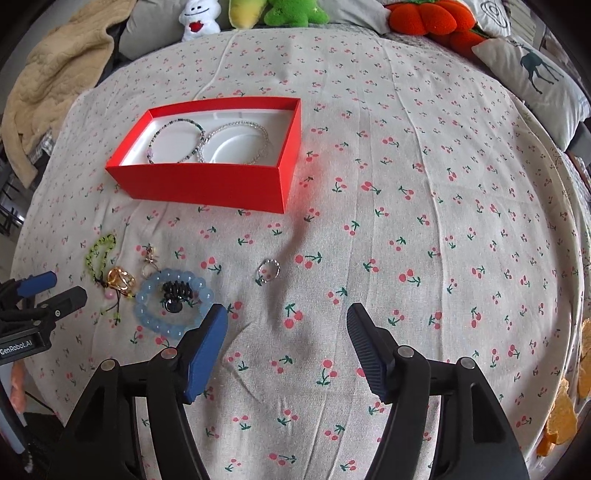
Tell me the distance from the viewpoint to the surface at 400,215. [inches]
6.9 in
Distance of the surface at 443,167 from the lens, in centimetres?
19.4 cm
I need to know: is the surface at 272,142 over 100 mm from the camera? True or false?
true
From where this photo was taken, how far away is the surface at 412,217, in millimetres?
172 mm
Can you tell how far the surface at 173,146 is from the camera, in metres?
0.185 m
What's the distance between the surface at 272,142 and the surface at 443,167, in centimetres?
18.4 cm
